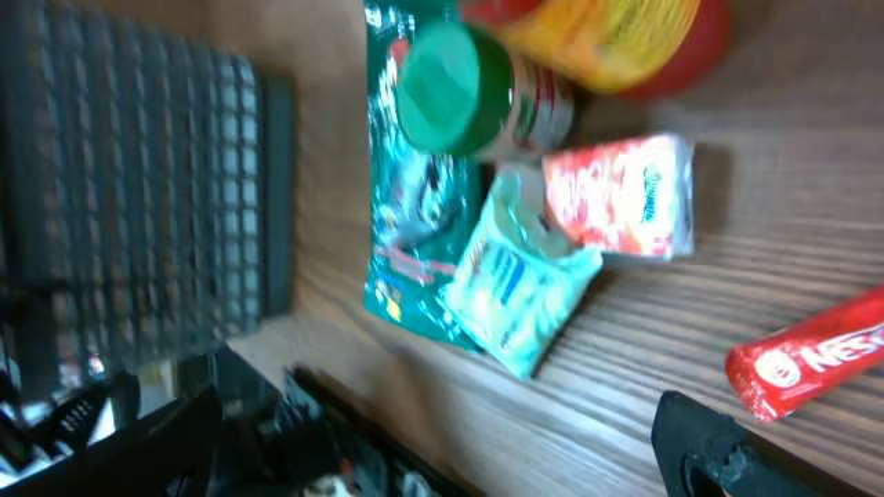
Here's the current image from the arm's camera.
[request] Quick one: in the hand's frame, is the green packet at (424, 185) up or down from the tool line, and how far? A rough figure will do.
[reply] It's 3 centimeters down.
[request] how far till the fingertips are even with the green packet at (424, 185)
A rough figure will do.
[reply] Approx. 26 centimeters.
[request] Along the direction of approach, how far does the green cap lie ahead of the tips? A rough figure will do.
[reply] Approx. 15 centimeters.
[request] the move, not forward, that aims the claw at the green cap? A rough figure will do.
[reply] Right by 1 centimeter, up by 5 centimeters.
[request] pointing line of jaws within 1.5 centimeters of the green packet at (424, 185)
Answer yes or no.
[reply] No.
